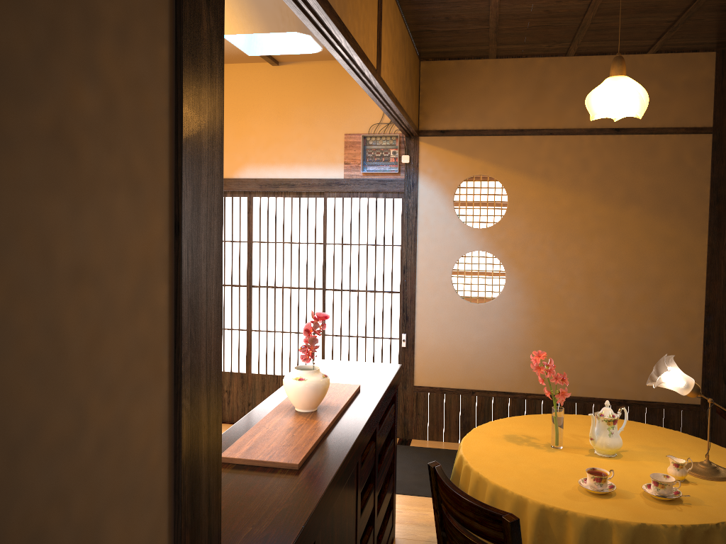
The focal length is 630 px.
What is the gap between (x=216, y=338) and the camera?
129 cm

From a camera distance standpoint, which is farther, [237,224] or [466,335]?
[237,224]

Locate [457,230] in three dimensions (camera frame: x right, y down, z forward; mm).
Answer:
(748, -184, 4964)

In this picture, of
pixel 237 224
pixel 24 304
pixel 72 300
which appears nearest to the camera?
pixel 24 304

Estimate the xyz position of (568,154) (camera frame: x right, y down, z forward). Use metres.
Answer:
(1.56, -0.76, 4.78)

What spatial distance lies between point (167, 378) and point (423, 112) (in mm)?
4159

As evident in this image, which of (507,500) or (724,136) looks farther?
(724,136)

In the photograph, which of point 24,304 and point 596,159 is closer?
point 24,304

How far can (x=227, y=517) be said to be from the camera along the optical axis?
1644 mm

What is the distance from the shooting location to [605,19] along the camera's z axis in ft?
12.9

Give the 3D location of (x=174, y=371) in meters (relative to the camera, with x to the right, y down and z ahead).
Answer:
(-0.35, 0.22, 1.15)

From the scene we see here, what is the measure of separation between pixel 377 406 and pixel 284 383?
446mm

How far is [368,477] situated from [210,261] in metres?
1.86

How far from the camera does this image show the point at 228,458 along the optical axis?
201cm

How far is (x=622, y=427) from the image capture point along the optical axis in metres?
2.94

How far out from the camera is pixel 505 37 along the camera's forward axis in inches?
171

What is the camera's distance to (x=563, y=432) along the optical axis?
2.98 meters

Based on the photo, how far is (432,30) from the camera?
4.22 metres

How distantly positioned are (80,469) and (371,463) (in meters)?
1.94

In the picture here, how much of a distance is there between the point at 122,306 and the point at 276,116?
4.41 meters

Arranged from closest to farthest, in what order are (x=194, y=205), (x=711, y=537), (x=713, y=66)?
(x=194, y=205), (x=711, y=537), (x=713, y=66)

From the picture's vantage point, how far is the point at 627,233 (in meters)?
4.72

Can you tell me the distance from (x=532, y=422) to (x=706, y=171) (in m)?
2.52
